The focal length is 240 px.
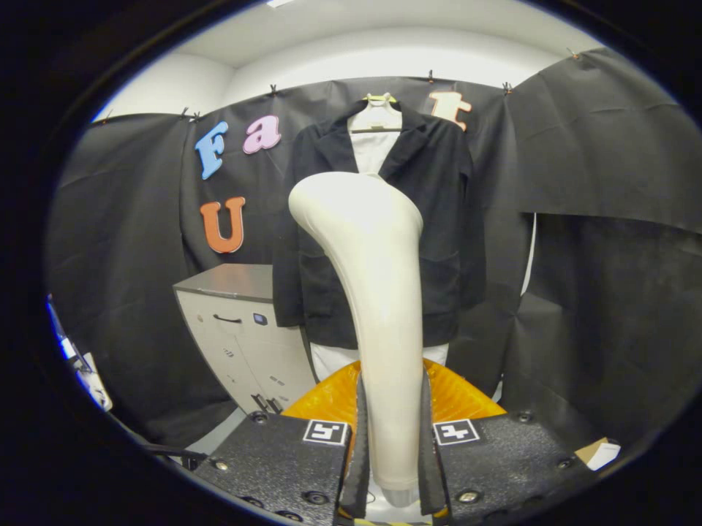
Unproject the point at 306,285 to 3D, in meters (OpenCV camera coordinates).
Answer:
(-0.102, 0.056, 0.519)

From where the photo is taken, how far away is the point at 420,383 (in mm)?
96

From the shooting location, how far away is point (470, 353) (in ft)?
3.140

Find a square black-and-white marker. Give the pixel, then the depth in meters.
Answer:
(325,432), 0.061 meters

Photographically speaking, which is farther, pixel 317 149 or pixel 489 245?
pixel 489 245

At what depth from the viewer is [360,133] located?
471mm

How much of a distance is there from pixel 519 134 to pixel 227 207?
1424 mm

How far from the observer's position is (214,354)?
734 mm

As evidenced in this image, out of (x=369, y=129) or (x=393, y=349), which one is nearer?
(x=393, y=349)

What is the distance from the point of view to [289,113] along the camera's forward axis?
0.881 meters

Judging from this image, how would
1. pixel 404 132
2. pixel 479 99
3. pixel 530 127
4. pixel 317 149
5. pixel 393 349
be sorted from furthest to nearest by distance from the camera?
pixel 479 99 > pixel 530 127 > pixel 317 149 > pixel 404 132 > pixel 393 349

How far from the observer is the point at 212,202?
3.515 feet

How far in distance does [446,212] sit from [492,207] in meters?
0.566

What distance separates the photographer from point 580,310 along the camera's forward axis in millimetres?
501

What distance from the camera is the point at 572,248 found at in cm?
54.6

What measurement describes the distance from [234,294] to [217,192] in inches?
31.14

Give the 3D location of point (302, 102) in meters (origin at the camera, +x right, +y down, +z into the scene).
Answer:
(-0.289, -0.875, 0.855)

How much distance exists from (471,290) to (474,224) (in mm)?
188
